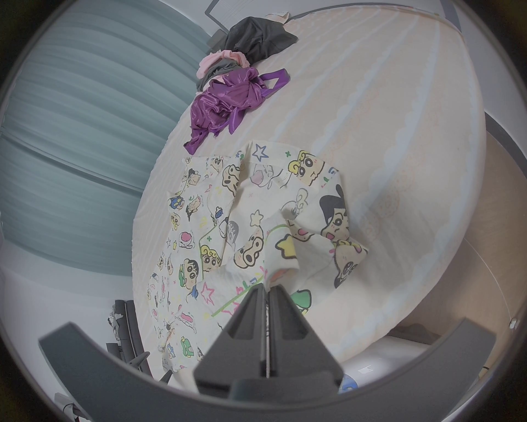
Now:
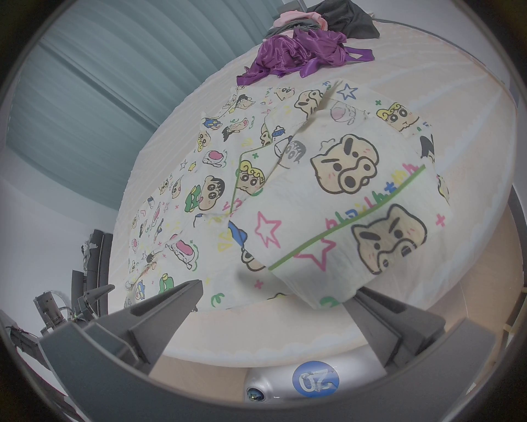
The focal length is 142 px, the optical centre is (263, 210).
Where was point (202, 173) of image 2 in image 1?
[181, 254]
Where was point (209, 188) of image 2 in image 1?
[188, 270]
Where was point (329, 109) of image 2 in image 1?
[249, 177]
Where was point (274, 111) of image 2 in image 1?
[211, 191]
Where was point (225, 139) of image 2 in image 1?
[189, 219]
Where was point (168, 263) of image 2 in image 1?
[181, 329]
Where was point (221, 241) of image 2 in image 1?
[206, 312]
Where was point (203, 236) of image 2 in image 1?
[195, 309]
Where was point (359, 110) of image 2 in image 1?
[275, 167]
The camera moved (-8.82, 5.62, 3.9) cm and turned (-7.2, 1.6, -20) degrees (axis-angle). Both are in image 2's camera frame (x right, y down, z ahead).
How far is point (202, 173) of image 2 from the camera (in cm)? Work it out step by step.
In image 1: (181, 254)
Lens distortion: too large to triangulate
Depth: about 22.7 cm
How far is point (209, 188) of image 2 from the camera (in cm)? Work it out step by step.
In image 1: (188, 270)
Lens distortion: too large to triangulate
Depth: about 19.5 cm
